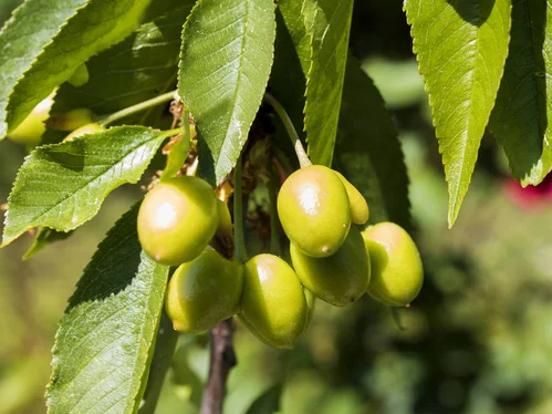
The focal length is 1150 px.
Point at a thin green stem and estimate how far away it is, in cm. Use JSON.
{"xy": [239, 213], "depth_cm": 23.6}
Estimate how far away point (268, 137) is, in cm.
24.9
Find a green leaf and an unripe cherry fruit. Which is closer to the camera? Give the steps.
Green leaf: at (372, 151), depth ~ 26.9 cm
Unripe cherry fruit: at (273, 301), depth ~ 21.8 cm
Comparison: 21.8 < 26.9
Closer: unripe cherry fruit
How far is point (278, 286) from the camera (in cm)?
21.9
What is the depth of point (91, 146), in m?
0.222
